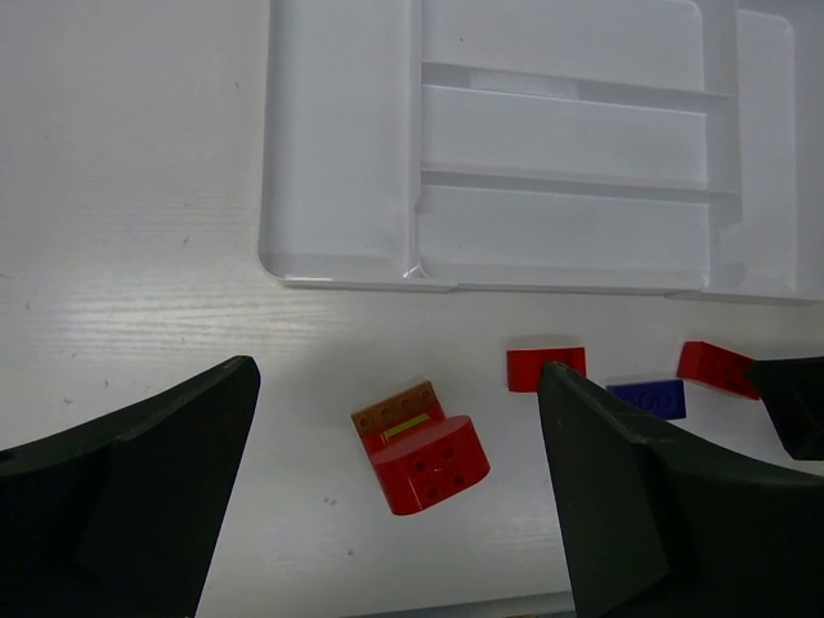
**the depth at the small red lego at pixel (x=425, y=453)? A rough figure will do. Answer in a sentence.**
That's 0.27m.

**Checking alignment with the small red lego at pixel (x=425, y=453): does the arm go left or right? Answer in a sentence.**
The answer is right.

